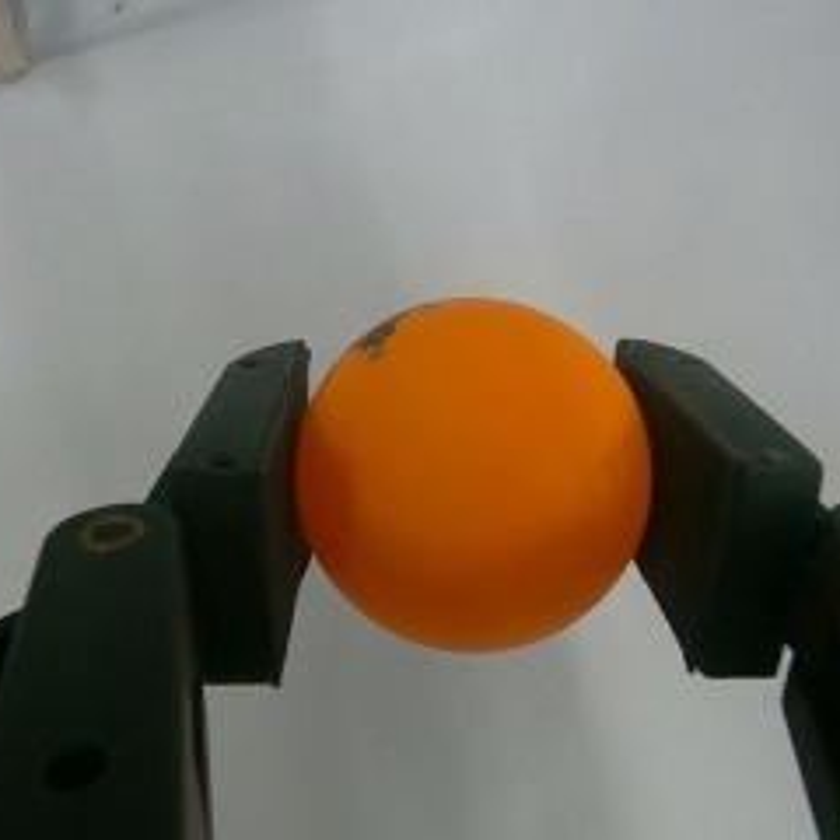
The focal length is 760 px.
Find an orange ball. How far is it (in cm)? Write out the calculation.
Pixel: (474, 453)
Opposite edges: (349, 350), (597, 597)
Apparent span = √((597 − 349)² + (597 − 350)²) = 350 px
True span ≈ 4.1 cm
Depth = focal length × true span ÷ apparent span = 760 × 4.1 ÷ 350 = 8.9 cm
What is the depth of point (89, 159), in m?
0.181
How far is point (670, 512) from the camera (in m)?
0.088
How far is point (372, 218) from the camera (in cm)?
17.6
